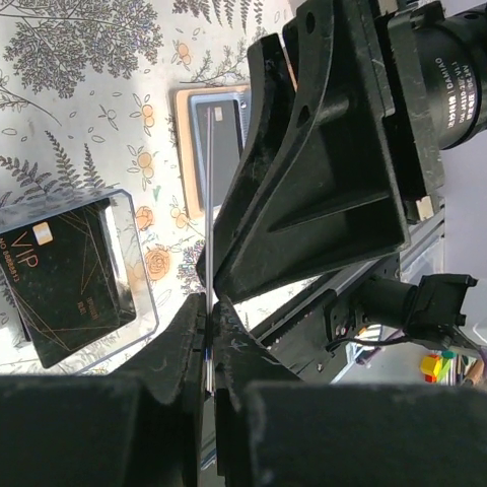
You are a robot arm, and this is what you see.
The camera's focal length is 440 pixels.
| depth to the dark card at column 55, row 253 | 0.25 m |
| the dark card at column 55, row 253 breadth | 0.06 m |
